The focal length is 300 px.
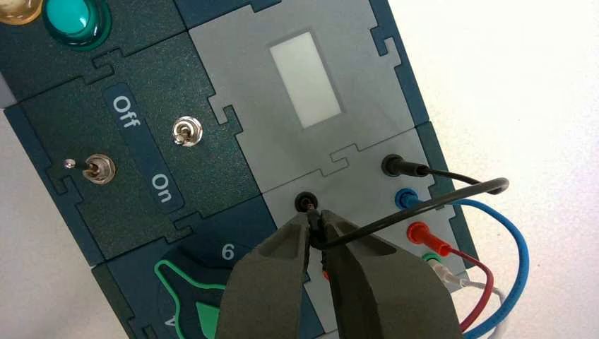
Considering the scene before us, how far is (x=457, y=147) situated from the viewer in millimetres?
184

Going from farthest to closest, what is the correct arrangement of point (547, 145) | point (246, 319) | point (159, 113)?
point (547, 145) > point (159, 113) > point (246, 319)

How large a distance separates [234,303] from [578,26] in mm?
245

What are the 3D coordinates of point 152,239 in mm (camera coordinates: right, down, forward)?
(-85, 42, 175)

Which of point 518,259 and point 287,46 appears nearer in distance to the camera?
point 287,46

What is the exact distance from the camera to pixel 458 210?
0.187m

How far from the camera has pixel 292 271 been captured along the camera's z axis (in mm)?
79

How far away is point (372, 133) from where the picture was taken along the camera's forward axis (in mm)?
177

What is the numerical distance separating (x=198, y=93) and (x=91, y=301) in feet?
0.458

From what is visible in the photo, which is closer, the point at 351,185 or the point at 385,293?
the point at 385,293

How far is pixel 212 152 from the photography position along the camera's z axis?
172 millimetres

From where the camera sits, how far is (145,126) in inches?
6.59

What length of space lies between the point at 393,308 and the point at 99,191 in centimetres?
17.0

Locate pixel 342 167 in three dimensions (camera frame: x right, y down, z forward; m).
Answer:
(0.026, -0.001, 0.178)

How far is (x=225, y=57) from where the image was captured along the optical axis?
6.55 inches

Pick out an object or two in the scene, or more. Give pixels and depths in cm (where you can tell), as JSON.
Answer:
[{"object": "black wire", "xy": [424, 205]}, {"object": "blue wire", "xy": [522, 247]}, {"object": "white wire", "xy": [499, 291]}, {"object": "grey socket panel", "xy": [368, 186], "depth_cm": 18.1}]

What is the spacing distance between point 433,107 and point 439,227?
0.243 ft

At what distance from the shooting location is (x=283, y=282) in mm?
74
